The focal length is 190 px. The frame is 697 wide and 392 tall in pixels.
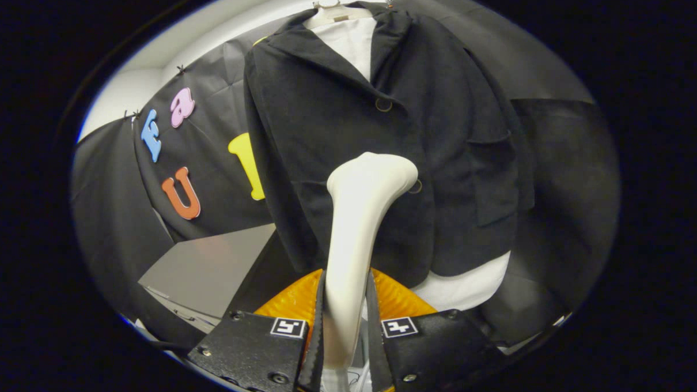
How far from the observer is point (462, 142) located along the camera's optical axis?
8.12 inches

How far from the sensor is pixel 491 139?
193 mm

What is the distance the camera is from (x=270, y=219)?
0.774 m

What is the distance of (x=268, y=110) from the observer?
0.244 metres

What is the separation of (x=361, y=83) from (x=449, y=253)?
31.0 cm

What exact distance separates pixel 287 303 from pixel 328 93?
0.260 metres

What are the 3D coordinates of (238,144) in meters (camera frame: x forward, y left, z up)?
(0.621, 0.438, 0.235)

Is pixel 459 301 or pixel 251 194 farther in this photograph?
pixel 251 194

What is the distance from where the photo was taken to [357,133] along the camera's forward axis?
225 millimetres

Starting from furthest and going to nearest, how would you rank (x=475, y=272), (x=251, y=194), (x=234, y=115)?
(x=251, y=194) > (x=234, y=115) > (x=475, y=272)

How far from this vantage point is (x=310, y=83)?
0.209 meters

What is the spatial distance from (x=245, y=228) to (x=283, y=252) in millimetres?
558

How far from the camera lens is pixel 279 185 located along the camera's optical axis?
0.294m

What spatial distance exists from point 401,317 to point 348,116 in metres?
0.240

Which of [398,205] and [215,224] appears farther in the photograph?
[215,224]

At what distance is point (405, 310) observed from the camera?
0.078m

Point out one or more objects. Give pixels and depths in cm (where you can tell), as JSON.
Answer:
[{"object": "hanger", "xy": [334, 11]}, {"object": "garment steamer", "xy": [358, 217], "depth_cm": 14.1}, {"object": "booth wall", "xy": [556, 177]}, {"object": "inner garment", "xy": [352, 41]}, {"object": "jacket", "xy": [343, 125], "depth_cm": 22.4}, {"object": "flat board", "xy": [211, 269], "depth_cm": 26.7}]

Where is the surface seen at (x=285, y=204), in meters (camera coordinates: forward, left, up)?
(0.302, 0.107, -0.017)
